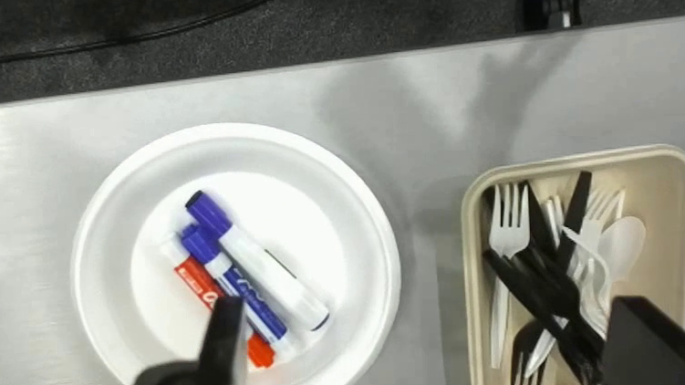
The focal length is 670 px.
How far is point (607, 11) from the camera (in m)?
1.14
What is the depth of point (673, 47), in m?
0.45
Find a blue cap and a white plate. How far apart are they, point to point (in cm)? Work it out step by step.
Blue cap: at (203, 209), depth ≈ 44.6 cm
White plate: at (288, 191), depth ≈ 45.9 cm
Gap across the image ≈ 5.8 cm
Depth gap = 45.9 − 44.6 = 1.3 cm
Straight-line distance = √(gap across the image² + depth gap²) = √(5.8² + 1.3²) = 5.9 cm
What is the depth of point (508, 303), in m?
0.49
